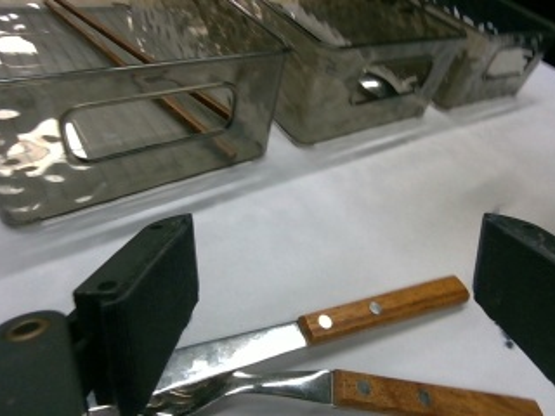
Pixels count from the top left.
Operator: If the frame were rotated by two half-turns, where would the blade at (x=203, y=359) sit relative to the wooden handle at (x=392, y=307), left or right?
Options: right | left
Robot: left
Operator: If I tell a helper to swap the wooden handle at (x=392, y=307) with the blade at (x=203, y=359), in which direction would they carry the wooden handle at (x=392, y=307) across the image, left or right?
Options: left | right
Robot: left
